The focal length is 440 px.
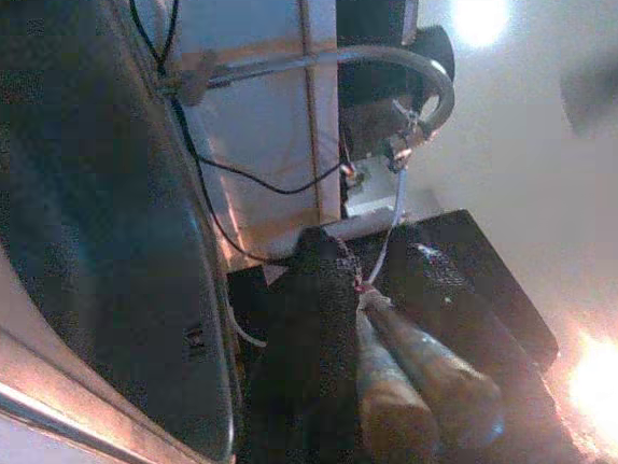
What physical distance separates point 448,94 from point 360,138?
0.774ft

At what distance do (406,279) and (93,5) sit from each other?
40.8 centimetres

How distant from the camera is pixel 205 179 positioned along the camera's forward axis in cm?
67.4

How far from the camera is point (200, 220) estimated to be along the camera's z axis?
603 mm

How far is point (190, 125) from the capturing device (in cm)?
59.5

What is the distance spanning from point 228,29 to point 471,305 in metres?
0.515

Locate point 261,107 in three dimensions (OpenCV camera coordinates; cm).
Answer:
(-6.7, -17.2, 60.2)

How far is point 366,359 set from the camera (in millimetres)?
66

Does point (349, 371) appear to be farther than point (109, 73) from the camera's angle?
No

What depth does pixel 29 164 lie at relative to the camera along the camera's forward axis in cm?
45.7

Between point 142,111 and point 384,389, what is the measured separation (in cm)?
47.1

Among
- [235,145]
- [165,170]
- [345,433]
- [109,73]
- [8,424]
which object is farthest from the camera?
[235,145]

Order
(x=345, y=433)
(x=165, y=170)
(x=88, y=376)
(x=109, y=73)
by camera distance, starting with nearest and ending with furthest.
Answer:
1. (x=345, y=433)
2. (x=88, y=376)
3. (x=109, y=73)
4. (x=165, y=170)

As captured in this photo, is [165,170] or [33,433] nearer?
[33,433]

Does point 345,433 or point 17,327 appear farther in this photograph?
point 17,327

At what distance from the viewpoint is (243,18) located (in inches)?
19.72

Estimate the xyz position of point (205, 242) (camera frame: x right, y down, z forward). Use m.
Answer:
(-0.143, 0.016, 0.600)

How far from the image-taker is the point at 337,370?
0.064 m

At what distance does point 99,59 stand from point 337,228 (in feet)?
1.382

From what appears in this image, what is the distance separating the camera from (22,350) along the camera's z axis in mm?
124

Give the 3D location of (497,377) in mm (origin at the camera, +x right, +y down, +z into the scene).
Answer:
(28, 22, 64)

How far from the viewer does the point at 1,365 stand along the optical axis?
0.373 ft

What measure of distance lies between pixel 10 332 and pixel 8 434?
27mm
